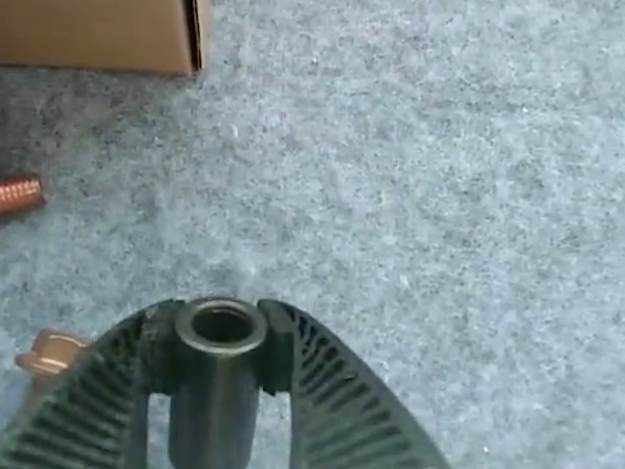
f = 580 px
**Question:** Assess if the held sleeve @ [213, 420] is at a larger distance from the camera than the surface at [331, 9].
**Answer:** no

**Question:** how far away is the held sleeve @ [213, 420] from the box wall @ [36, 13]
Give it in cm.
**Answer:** around 10.9 cm

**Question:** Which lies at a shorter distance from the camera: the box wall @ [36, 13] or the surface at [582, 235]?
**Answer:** the box wall @ [36, 13]

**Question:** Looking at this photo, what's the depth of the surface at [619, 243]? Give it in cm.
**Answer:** around 17.2 cm

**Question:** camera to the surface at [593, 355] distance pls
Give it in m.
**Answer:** around 0.162 m

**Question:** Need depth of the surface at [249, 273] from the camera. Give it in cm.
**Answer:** around 15.9 cm

